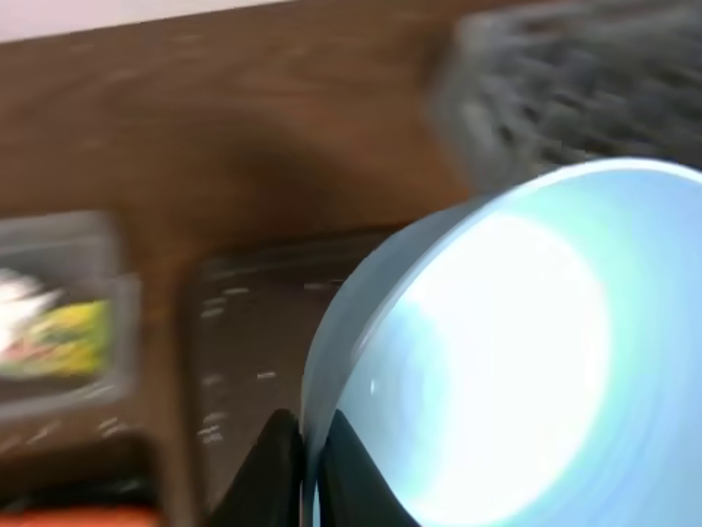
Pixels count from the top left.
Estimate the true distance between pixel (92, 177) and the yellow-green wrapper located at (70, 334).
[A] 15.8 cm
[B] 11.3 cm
[A]

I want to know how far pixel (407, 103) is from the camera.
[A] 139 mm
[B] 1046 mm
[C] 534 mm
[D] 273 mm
[C]

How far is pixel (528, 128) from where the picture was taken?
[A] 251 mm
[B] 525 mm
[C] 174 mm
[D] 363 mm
[B]

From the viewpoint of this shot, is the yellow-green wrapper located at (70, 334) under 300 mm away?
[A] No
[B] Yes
[A]

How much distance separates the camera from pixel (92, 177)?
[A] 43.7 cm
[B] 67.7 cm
[A]

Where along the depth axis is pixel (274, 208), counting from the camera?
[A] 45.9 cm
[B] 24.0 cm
[A]

